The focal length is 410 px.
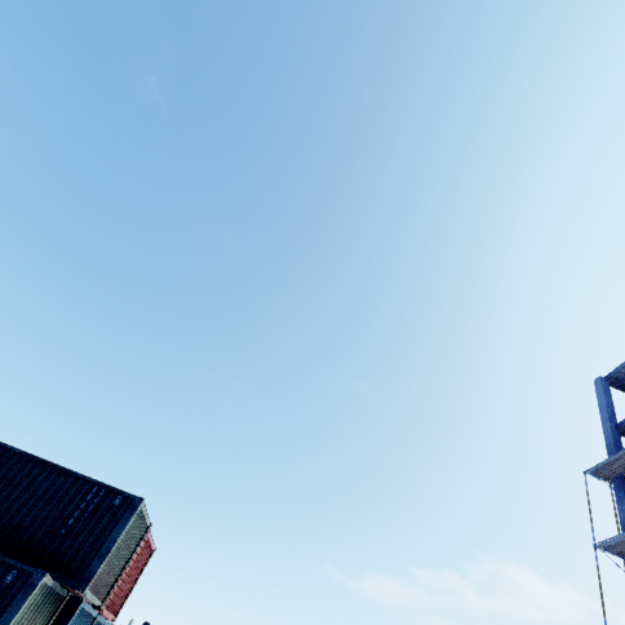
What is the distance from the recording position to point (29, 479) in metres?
12.2

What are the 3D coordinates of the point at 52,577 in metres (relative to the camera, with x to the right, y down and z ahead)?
(-6.66, 6.93, 10.62)

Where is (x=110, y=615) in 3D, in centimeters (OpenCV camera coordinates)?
(-679, 1036, 1369)

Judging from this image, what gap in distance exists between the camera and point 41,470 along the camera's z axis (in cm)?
1247

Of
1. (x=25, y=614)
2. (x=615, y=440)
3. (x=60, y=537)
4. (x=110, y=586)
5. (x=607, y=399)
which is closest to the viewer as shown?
(x=25, y=614)

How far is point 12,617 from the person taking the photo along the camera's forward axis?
350 inches

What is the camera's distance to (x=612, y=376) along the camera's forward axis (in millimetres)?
25338

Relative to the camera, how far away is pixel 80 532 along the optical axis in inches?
451

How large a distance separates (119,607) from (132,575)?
4.00 ft

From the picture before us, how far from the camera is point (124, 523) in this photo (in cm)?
1175

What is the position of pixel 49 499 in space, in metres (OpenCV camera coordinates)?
(-7.43, 5.43, 11.95)

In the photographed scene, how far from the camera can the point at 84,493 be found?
1218 centimetres

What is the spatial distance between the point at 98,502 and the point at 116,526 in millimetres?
913

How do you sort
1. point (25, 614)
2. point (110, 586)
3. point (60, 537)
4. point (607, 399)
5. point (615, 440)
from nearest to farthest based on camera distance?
point (25, 614), point (60, 537), point (110, 586), point (615, 440), point (607, 399)

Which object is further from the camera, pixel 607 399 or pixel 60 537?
pixel 607 399

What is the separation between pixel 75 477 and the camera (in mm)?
12455

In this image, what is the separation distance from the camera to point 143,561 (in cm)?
1530

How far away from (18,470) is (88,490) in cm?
205

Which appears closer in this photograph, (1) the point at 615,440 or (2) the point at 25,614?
(2) the point at 25,614

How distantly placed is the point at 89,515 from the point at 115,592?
12.8ft

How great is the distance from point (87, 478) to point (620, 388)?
30.3m

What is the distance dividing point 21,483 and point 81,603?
3784mm
